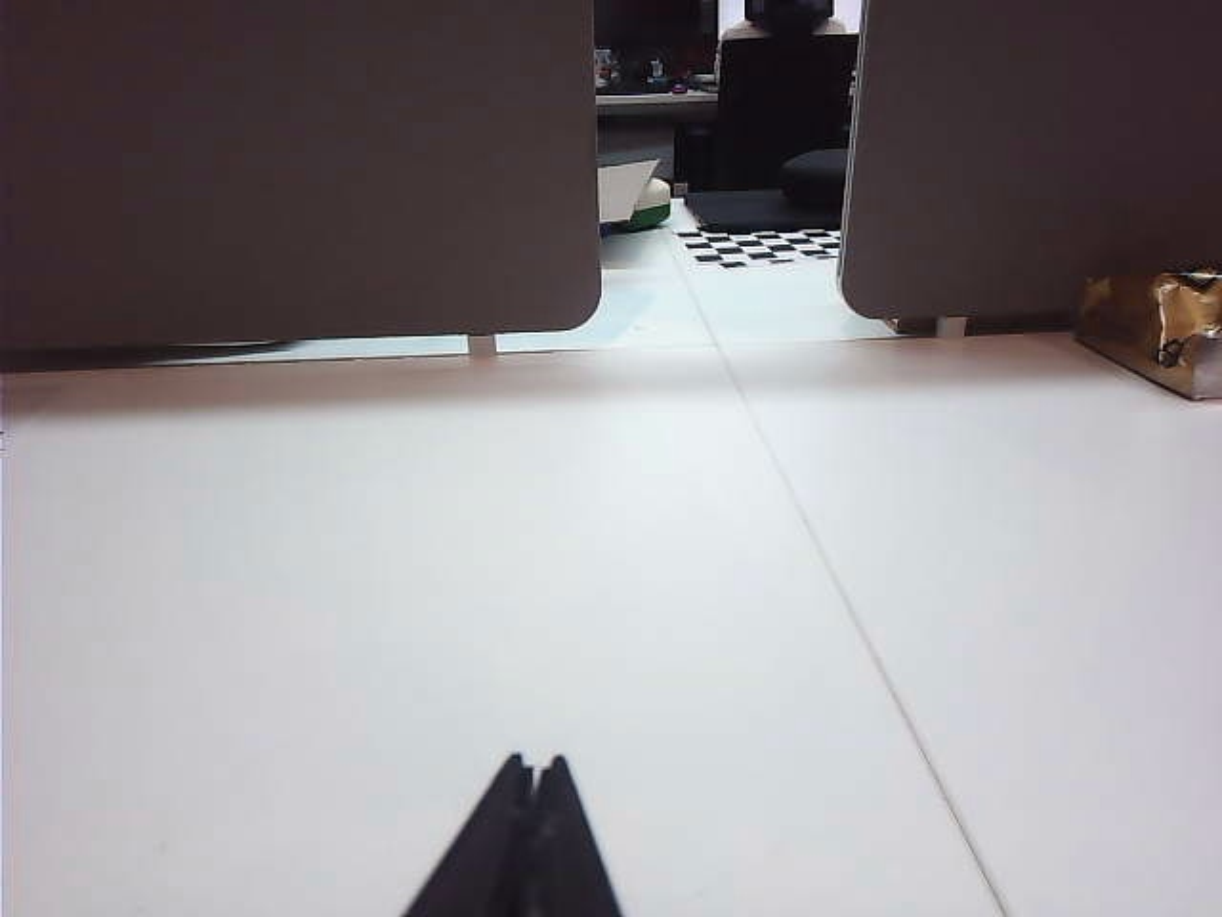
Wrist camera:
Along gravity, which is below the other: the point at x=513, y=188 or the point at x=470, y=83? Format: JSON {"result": "point at x=513, y=188"}
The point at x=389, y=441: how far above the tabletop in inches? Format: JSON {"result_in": 0.0}
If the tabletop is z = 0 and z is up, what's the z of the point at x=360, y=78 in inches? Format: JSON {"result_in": 8.5}
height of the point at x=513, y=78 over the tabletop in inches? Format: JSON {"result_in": 8.5}
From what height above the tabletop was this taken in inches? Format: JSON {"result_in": 9.6}
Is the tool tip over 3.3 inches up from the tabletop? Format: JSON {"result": true}
